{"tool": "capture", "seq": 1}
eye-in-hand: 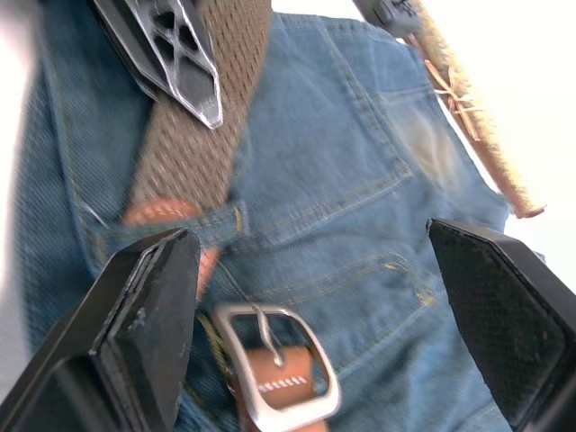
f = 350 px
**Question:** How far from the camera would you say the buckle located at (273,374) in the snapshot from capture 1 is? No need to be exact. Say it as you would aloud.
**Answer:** Four inches.

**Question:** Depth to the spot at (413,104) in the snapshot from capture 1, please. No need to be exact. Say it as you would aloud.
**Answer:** Fourteen inches.

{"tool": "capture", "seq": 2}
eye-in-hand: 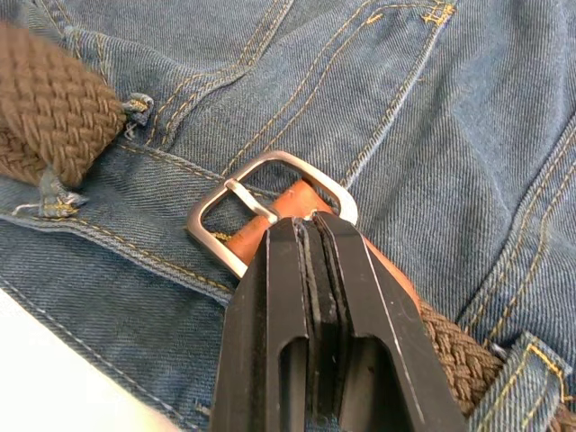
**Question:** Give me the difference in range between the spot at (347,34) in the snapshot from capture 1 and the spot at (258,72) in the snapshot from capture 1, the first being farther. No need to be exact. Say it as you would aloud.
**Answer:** Five inches.

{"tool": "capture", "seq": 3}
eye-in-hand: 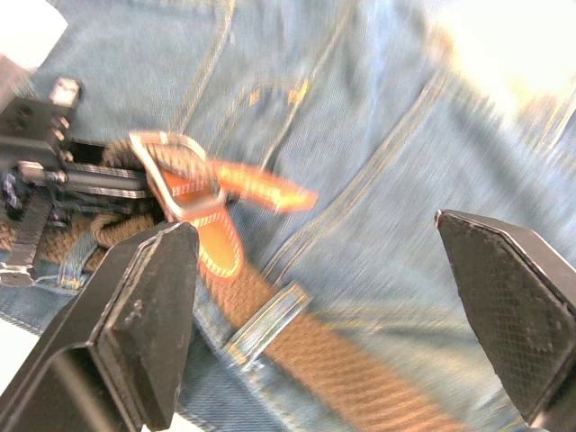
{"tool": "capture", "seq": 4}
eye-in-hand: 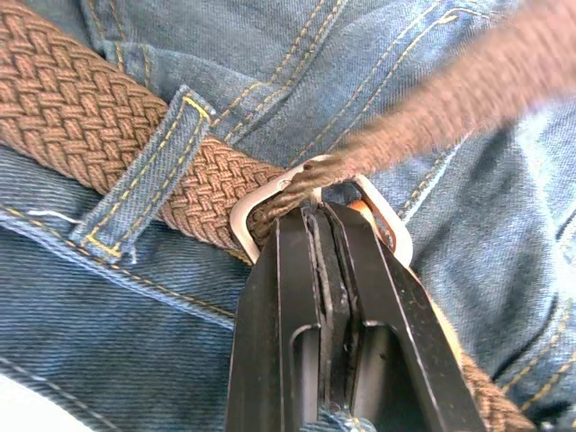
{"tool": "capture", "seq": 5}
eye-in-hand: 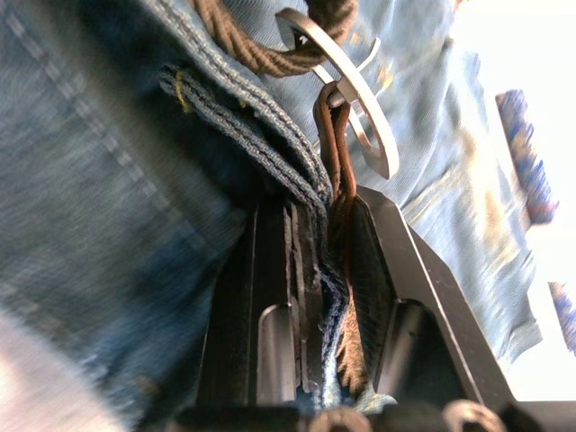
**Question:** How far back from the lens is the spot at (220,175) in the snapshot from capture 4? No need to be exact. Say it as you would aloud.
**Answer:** Four inches.

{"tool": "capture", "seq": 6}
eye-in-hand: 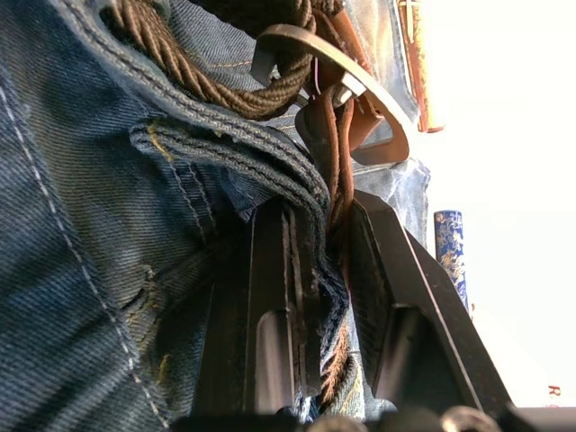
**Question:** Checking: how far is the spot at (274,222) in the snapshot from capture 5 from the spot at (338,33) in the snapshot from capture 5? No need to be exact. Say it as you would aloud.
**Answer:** Two inches.

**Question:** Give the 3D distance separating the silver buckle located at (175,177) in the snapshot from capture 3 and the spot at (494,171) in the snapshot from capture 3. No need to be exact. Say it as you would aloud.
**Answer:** Eight inches.

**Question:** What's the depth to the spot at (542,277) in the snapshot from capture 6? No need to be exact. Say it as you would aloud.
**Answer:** Twenty-two inches.

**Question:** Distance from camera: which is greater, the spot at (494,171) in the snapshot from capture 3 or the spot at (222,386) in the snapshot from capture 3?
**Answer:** The spot at (494,171) in the snapshot from capture 3.

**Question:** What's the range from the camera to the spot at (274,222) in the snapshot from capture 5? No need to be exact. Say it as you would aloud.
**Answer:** Three inches.

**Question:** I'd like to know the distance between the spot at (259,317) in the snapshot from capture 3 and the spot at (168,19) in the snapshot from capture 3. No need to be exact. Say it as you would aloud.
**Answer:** Ten inches.

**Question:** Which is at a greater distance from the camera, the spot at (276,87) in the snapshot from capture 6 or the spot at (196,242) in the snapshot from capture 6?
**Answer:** The spot at (196,242) in the snapshot from capture 6.

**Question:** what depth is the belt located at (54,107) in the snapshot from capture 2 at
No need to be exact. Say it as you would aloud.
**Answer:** Four inches.

